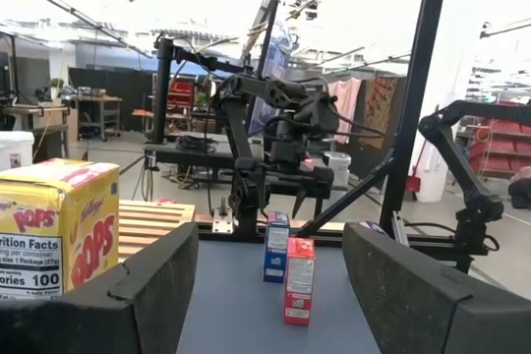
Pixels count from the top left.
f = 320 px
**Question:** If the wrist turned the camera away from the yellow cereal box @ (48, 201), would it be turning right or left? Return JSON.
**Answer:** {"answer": "right"}

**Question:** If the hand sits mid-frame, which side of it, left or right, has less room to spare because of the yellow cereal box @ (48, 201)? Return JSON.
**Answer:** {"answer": "left"}

